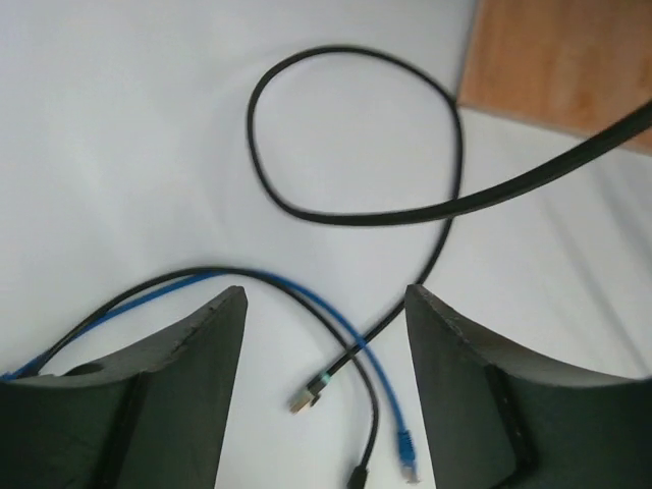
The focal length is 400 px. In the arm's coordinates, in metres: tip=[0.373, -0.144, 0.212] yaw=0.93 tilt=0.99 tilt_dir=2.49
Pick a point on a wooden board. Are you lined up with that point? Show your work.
Wooden board: at (564, 65)
Spot straight below the gripper: (322, 293)
Offset right in the picture: about 0.223 m
Offset up in the picture: about 0.206 m
Picture right, in the arm's axes = (cos(yaw), sin(yaw)) = (cos(0.93), sin(0.93)) = (0.598, 0.802)
Picture up, in the arm's axes = (-sin(yaw), cos(yaw)) = (-0.802, 0.598)
Move = offset right * picture right + offset up * picture up = 0.223 * (0.598, 0.802) + 0.206 * (-0.802, 0.598) = (-0.032, 0.302) m
Goal = tip + move = (0.373, -0.144) + (-0.032, 0.302) = (0.341, 0.158) m
Distance to move = sqrt((-0.032)^2 + 0.302^2) = 0.304 m
Lined up (within 0.02 m)? 0.304 >= 0.02, so no
